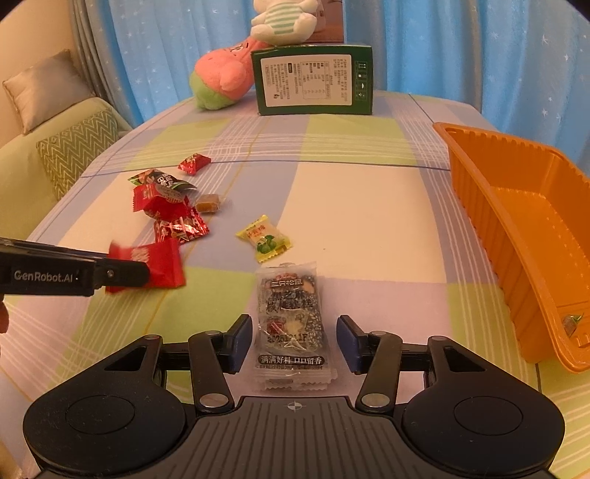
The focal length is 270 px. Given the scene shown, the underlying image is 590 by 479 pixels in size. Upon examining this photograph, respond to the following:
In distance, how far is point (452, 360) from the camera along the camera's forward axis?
72 mm

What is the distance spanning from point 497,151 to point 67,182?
4.474ft

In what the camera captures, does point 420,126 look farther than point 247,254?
Yes

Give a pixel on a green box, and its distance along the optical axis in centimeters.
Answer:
(313, 81), 40.1 centimeters

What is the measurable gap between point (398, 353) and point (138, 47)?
1.42 m

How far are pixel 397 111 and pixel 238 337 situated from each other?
50.4 cm

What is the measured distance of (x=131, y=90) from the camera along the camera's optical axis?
1.04 meters

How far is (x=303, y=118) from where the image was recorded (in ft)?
1.42

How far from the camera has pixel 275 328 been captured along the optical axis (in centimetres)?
15.3

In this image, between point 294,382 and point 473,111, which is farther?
point 473,111

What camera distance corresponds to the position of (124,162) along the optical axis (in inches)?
15.93

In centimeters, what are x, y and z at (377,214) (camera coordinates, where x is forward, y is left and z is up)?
(24.9, -7.9, 3.8)

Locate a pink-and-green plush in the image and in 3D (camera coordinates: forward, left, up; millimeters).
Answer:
[221, 79], at (443, 136, 335)

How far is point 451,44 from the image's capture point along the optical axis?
1.529ft

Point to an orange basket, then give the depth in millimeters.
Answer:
(516, 228), 132 millimeters

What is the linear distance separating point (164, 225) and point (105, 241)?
0.09 meters

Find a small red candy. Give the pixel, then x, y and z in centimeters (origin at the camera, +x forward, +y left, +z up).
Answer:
(194, 163), at (32.8, 12.7, 11.7)

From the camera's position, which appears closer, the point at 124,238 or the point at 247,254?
the point at 247,254

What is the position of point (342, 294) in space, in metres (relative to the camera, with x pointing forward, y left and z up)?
(0.194, -0.035, -0.028)

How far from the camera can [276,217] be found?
0.847ft

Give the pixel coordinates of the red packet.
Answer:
(155,265)

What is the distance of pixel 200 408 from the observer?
52 millimetres
